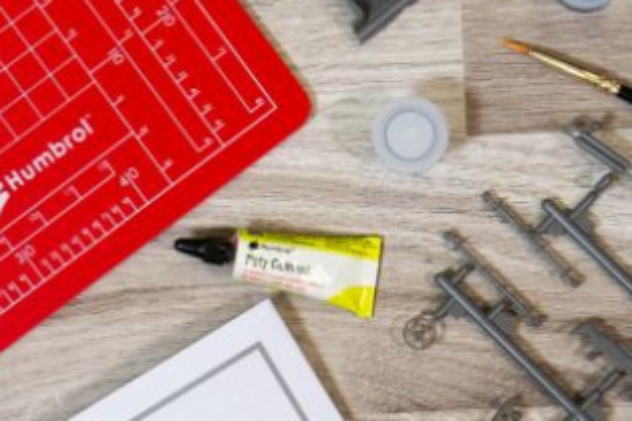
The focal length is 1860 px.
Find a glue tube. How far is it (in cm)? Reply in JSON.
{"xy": [298, 264], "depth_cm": 52.4}
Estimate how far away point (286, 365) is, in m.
0.528
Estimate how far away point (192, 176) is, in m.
0.531
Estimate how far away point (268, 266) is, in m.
0.524
